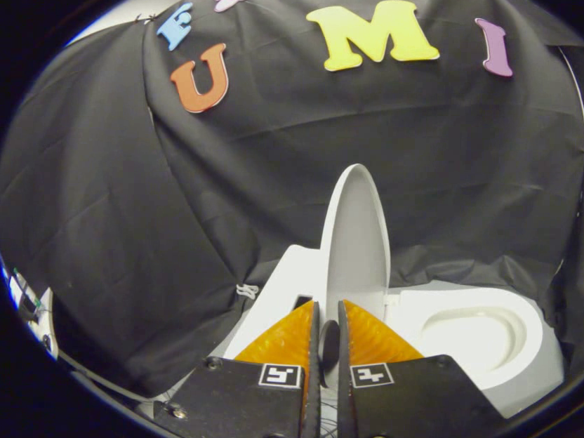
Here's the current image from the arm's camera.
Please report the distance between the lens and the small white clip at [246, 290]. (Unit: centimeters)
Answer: Roughly 145.6 cm.
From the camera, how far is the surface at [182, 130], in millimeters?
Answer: Its depth is about 890 mm.
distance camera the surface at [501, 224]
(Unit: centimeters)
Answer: Maybe 68.7 cm.
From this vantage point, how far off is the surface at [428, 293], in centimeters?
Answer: Roughly 46.3 cm.
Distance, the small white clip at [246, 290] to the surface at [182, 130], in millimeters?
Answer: 1181 mm or so.
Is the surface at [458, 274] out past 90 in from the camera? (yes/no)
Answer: no
